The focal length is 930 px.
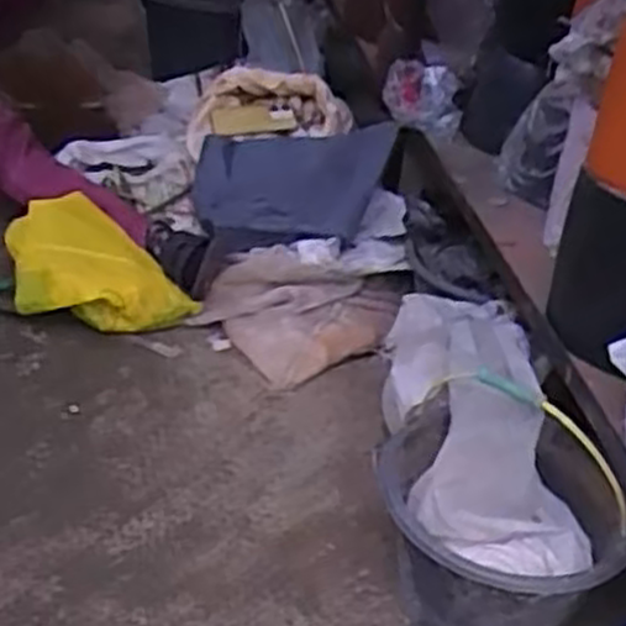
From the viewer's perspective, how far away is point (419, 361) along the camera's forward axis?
1169mm

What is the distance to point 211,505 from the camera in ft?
4.064

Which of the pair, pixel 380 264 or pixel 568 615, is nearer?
pixel 568 615

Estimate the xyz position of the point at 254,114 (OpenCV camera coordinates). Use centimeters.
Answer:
(-11.7, -40.3, 190.1)

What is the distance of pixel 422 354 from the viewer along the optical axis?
3.848 ft

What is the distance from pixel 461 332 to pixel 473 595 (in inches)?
11.70

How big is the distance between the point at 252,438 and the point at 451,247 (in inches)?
16.50

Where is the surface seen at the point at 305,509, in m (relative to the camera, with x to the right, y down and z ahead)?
(-0.010, 0.263, 1.250)

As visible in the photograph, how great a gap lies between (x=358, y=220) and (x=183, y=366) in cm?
49.5

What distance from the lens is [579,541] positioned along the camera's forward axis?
3.416 feet

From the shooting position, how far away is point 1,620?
3.454ft

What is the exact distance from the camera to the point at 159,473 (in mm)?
1273

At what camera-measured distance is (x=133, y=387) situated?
143.2 cm

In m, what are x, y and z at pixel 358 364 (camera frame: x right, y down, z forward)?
(0.075, 0.085, 1.519)

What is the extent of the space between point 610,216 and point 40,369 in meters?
0.879

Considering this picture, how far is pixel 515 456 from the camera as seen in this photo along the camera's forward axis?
3.401ft

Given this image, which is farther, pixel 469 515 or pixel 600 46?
pixel 600 46

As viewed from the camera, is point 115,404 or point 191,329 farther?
point 191,329

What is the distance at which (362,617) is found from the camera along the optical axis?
1.100 m

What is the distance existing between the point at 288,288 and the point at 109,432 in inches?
14.97

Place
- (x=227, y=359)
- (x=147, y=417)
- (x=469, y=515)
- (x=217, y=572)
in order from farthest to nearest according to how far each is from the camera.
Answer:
(x=227, y=359) > (x=147, y=417) > (x=217, y=572) > (x=469, y=515)

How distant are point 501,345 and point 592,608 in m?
0.312

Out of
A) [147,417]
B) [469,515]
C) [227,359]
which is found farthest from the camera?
[227,359]
